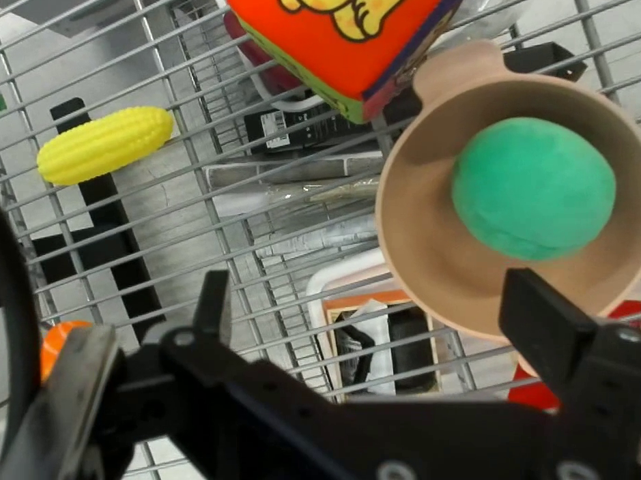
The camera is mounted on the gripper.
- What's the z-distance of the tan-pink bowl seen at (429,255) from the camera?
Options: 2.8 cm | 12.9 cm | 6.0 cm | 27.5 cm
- 27.5 cm
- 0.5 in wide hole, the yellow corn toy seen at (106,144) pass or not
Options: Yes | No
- No
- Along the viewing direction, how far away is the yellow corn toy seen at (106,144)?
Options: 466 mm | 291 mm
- 291 mm
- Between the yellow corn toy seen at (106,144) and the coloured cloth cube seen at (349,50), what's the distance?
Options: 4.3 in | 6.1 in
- 6.1 in
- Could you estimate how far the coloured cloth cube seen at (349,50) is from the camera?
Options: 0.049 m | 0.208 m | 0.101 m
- 0.208 m
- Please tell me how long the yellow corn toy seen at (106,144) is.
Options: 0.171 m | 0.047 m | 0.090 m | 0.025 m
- 0.090 m
